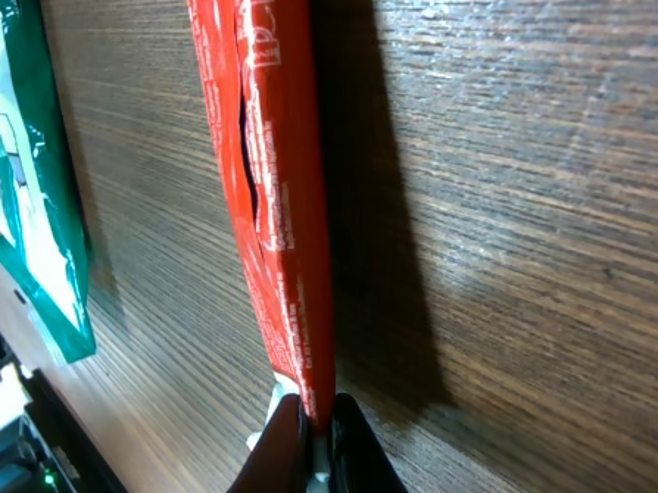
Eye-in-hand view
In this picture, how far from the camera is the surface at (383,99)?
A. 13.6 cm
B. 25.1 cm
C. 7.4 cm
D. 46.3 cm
C.
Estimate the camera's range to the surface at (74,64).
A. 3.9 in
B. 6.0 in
B.
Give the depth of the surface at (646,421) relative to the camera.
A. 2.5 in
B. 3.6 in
A.
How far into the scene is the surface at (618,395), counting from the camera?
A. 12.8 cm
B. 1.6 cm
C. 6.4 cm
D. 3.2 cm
C.
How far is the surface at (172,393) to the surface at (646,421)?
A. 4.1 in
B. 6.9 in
B.
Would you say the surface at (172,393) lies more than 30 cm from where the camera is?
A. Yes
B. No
B.
